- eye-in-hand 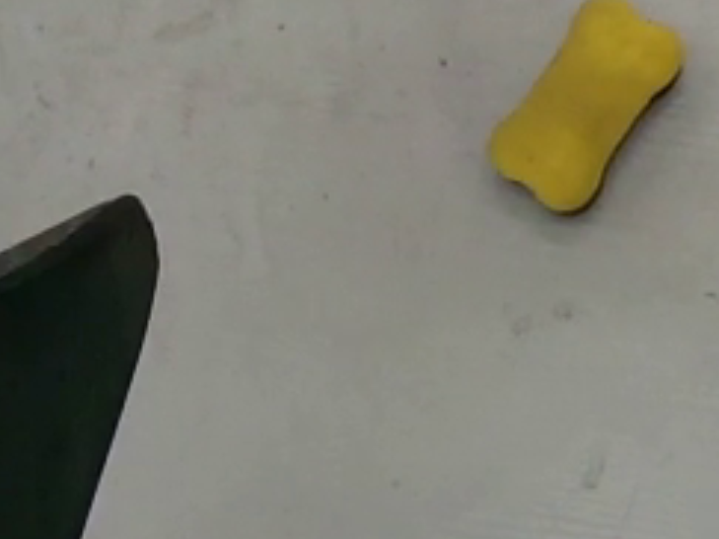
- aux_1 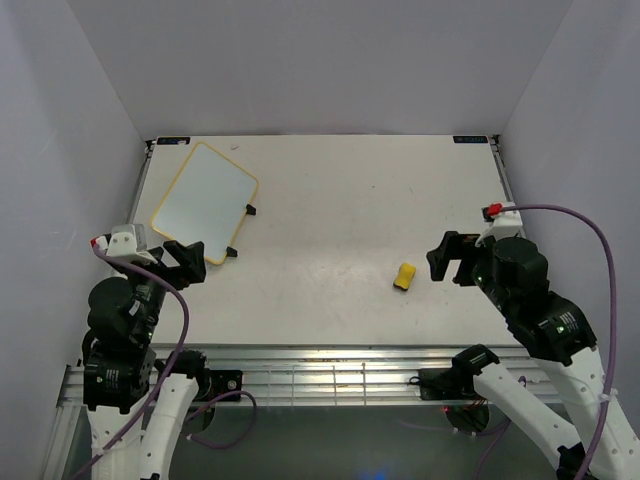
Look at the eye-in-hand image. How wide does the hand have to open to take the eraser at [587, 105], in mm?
35

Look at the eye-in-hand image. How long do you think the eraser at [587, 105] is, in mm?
71

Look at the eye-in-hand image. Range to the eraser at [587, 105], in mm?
386

